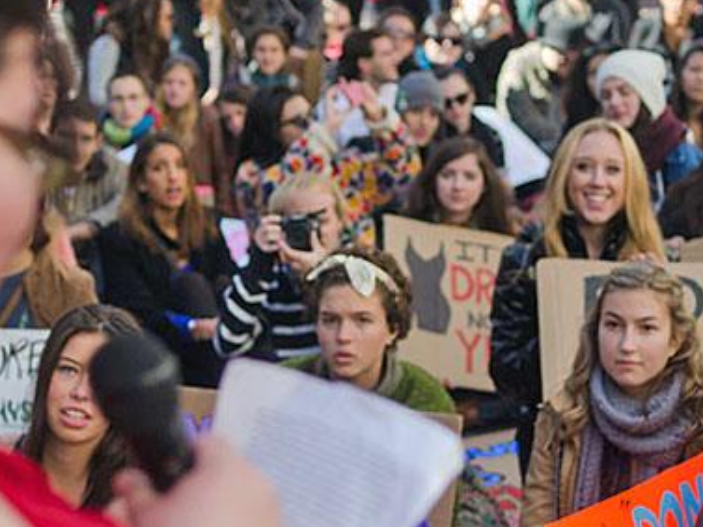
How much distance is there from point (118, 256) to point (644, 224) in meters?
2.06

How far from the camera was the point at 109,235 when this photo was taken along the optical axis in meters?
8.88

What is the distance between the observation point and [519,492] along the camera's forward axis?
7077 millimetres

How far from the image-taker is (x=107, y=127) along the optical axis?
11.4 metres

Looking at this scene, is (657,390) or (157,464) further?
(657,390)

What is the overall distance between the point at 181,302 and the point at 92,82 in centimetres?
493

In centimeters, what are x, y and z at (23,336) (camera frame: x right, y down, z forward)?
(-95, 21, 706)

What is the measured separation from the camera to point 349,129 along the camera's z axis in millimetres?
10638

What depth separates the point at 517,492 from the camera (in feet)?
23.4

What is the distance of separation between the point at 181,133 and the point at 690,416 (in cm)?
581

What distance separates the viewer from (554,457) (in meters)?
6.14

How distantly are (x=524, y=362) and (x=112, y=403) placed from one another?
5.88m

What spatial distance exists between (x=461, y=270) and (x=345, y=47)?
4.24m

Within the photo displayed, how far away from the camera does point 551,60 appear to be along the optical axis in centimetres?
1305

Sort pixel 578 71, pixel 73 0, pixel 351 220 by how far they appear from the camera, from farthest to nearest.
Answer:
pixel 73 0, pixel 578 71, pixel 351 220

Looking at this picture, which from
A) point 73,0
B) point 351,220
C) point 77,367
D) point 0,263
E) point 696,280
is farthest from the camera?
point 73,0

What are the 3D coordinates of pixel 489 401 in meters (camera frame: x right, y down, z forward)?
(0.47, 0.47, 8.32)

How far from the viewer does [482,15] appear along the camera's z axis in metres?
14.4

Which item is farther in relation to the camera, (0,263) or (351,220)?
(351,220)

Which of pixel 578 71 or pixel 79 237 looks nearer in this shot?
pixel 79 237

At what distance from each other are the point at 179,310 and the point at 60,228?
91 centimetres

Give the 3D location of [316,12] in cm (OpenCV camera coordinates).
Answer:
(-22, -155, 1496)

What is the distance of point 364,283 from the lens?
6.63 meters
